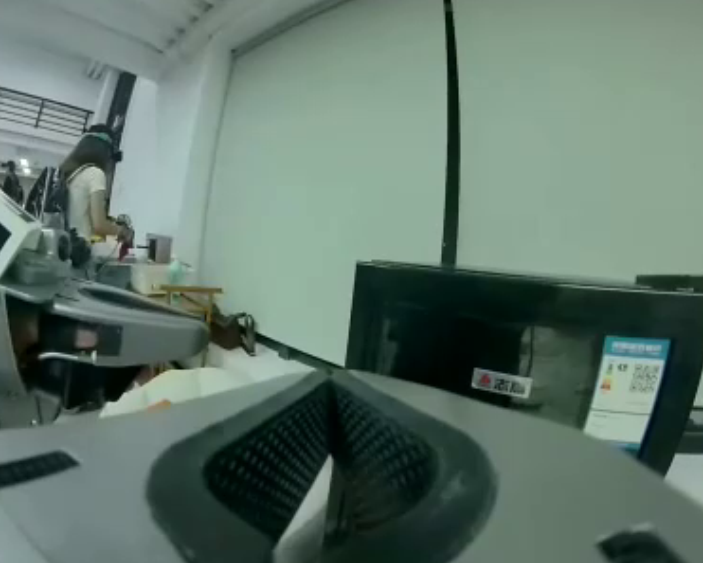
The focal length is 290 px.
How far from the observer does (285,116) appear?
1422 millimetres

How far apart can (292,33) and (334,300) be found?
1649 mm

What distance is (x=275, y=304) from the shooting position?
1.554 metres

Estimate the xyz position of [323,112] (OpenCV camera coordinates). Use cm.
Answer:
(-14.1, -85.3, 128.5)

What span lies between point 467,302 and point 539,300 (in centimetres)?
6.8

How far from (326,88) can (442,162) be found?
29.91 inches

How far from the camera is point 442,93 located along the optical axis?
3.219 ft

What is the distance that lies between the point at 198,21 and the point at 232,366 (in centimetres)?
253.3

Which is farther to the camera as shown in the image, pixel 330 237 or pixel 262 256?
pixel 262 256

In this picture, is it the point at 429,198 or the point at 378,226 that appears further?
the point at 378,226

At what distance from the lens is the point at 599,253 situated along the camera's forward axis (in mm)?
784

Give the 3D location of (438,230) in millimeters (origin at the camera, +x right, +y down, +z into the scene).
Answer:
(337, -190, 1069)

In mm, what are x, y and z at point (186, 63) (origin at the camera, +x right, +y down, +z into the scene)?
(-1382, -1755, 1716)

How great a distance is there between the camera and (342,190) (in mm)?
1272

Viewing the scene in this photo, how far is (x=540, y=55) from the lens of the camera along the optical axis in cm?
76.5

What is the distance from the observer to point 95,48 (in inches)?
56.13

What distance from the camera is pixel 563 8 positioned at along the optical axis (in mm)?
663

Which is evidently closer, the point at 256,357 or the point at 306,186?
the point at 306,186

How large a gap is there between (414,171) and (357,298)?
0.909m

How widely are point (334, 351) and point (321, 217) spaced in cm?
64.8

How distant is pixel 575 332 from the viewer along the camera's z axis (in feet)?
0.754

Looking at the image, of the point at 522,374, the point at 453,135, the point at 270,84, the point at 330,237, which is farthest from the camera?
the point at 270,84

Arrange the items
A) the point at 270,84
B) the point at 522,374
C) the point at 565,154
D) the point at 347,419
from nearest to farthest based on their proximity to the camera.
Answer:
the point at 347,419 → the point at 522,374 → the point at 565,154 → the point at 270,84
